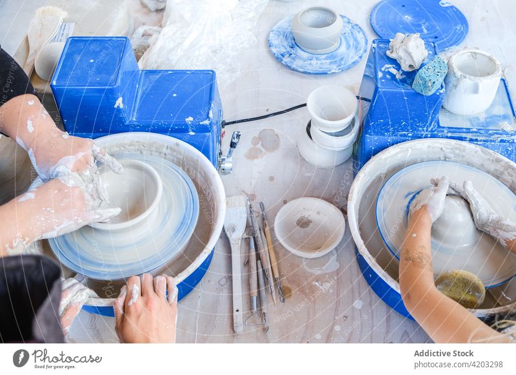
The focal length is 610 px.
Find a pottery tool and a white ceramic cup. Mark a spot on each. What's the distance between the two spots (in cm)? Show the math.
Pottery tool: pixel (235, 241), depth ~ 94.4 cm
White ceramic cup: pixel (131, 194), depth ~ 88.1 cm
Gap in the image plane ~ 16.5 cm
Depth gap = 94.4 - 88.1 = 6.3 cm
Total distance = sqrt(gap in the image plane**2 + depth gap**2) = sqrt(16.5**2 + 6.3**2) = 17.7 cm
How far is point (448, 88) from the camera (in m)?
0.924
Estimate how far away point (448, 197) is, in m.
0.877
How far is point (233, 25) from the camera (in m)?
1.255
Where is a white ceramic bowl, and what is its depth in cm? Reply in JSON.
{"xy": [309, 227], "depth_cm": 98.1}
